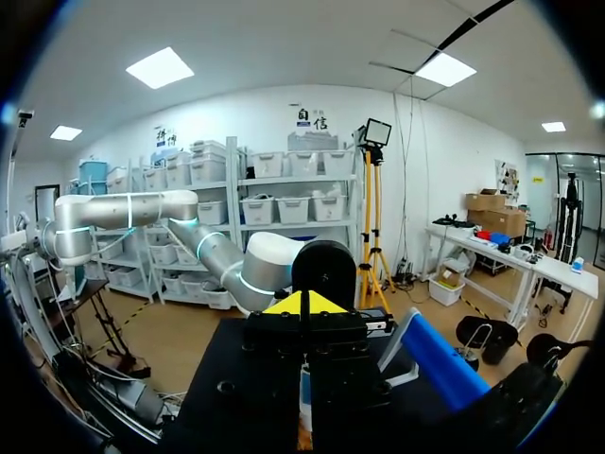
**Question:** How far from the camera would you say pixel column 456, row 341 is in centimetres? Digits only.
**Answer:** 112

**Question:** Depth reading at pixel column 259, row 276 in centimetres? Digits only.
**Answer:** 34

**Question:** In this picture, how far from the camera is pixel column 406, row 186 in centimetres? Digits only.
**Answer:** 240

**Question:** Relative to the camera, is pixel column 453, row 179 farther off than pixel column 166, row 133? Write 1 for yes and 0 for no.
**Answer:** 1

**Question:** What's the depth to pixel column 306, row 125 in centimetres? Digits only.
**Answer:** 220

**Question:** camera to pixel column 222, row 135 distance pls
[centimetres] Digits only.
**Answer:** 214

